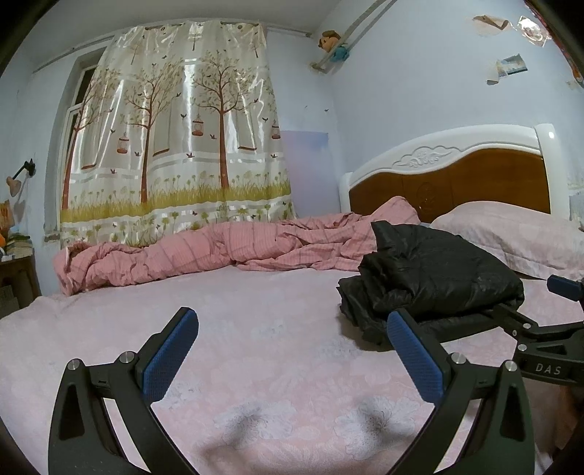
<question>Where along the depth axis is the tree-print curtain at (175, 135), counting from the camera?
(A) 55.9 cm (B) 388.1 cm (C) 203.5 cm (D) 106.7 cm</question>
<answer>D</answer>
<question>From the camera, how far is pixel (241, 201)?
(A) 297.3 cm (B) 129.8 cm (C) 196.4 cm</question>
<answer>B</answer>
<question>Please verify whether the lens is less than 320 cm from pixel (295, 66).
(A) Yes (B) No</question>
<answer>A</answer>
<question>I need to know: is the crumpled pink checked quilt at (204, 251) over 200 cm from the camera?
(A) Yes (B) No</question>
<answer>B</answer>
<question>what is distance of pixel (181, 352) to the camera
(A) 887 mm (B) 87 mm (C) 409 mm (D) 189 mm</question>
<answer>B</answer>
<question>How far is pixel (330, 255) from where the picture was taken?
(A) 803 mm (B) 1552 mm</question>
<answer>A</answer>
